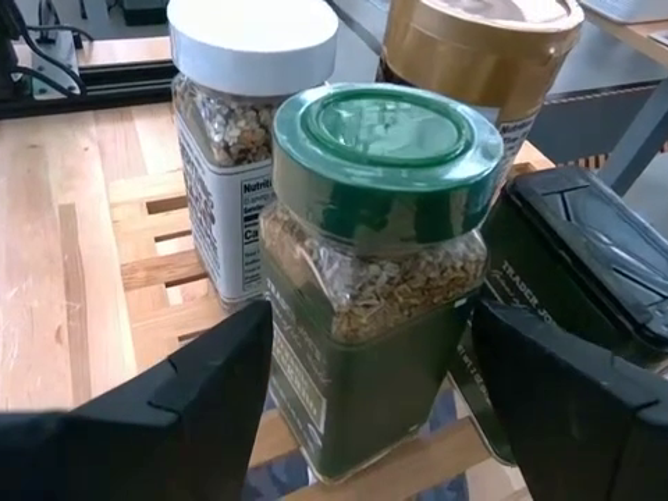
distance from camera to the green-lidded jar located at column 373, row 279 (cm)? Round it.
Looks like 9 cm.
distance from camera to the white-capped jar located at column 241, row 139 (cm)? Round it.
Looks like 12 cm.
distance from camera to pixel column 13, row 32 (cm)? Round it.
Looks like 46 cm.
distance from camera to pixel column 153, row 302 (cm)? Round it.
Looks like 18 cm.
